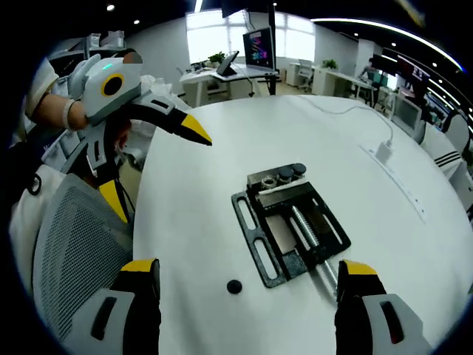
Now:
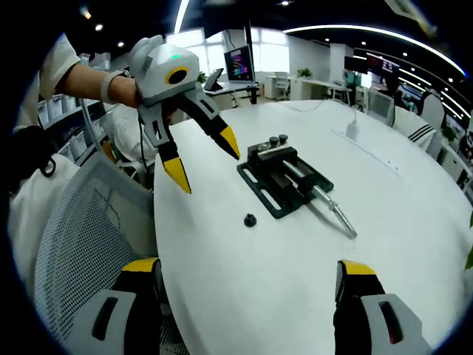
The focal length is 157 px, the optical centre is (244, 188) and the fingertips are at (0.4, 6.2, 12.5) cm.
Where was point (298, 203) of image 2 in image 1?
[300, 271]
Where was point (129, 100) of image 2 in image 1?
[82, 122]
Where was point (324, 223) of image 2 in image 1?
[324, 299]
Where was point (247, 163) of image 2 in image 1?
[246, 193]
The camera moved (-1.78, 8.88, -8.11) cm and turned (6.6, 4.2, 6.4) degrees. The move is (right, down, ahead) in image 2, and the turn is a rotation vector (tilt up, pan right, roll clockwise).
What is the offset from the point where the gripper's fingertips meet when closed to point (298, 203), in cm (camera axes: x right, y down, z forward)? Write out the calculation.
Same point in image 1: (300, 271)
Lens distortion: too large to triangulate
Depth by eye ~ 23.6 cm
Right of the camera ~ 8.6 cm
Down from the camera ~ 2.5 cm
From the fingertips = (right, down, depth) - fingertips = (8.6, 2.5, 23.6) - (0.4, 6.2, 12.5) = (8.2, -3.7, 11.1) cm
Between the fingers? no
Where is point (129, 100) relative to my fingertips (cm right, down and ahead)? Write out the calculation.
Same point in image 1: (82, 122)
Lens distortion: too large to triangulate
Depth by eye ~ 15.1 cm
Right of the camera ~ -16.2 cm
Down from the camera ~ -12.4 cm
From the fingertips = (right, down, depth) - fingertips = (-16.2, -12.4, 15.1) - (0.4, 6.2, 12.5) = (-16.6, -18.6, 2.6) cm
Between the fingers? no
